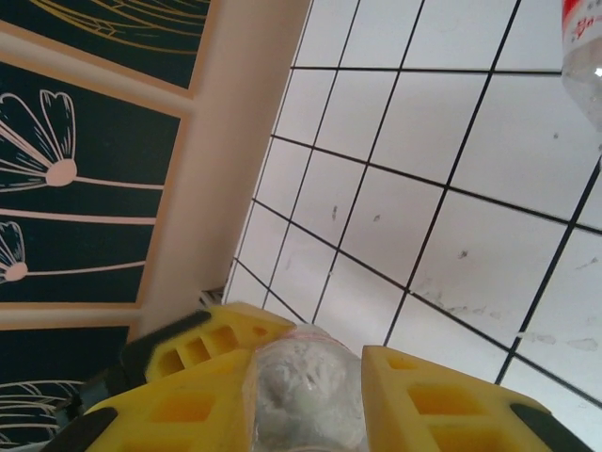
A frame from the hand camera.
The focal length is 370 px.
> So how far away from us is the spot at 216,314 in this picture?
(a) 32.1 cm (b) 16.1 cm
b
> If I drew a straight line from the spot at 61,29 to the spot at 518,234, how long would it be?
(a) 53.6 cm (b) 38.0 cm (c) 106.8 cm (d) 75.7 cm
a
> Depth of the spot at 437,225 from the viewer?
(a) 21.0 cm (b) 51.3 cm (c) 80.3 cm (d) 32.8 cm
d
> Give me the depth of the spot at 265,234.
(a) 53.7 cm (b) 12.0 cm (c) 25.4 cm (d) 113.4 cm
a
